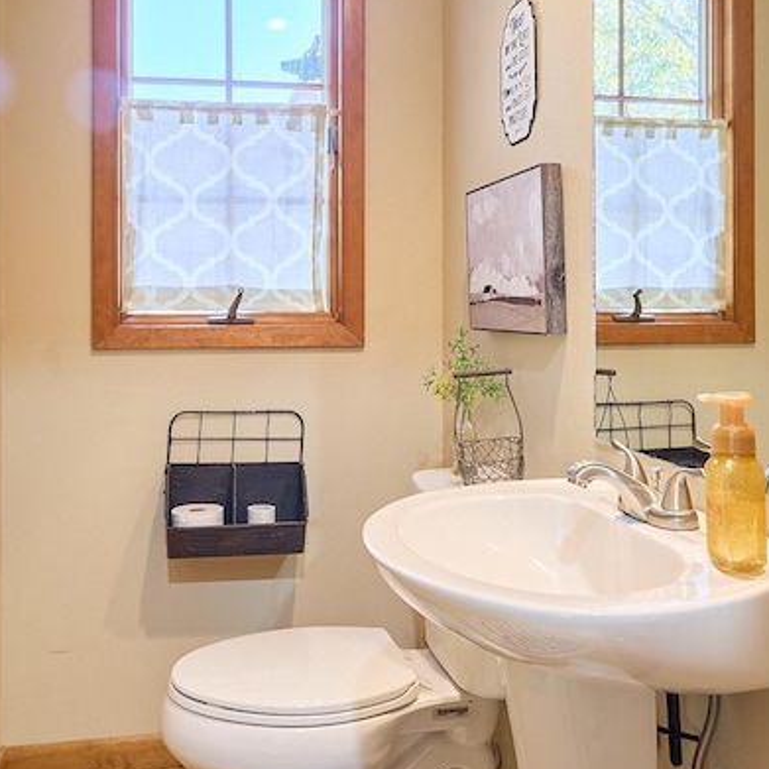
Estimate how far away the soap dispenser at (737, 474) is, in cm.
104.3
